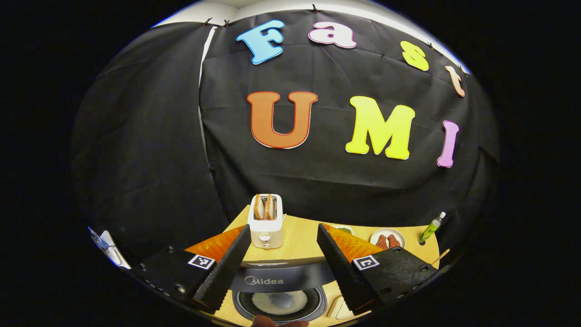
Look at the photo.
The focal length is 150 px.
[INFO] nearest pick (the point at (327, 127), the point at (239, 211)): the point at (327, 127)
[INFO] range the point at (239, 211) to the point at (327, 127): 0.77 m
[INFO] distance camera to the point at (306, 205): 0.72 m
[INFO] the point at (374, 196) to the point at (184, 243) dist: 1.12 m
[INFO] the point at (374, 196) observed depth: 0.62 m
